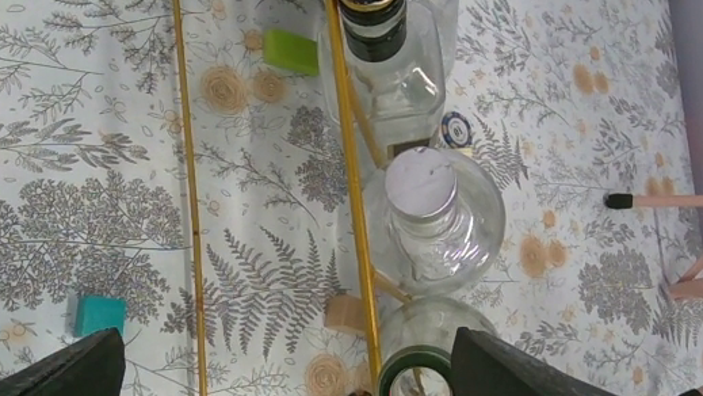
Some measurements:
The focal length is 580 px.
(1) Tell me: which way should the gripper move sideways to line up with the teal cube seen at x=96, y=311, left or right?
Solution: Left
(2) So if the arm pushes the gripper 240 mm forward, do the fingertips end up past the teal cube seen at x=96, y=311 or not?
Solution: Yes
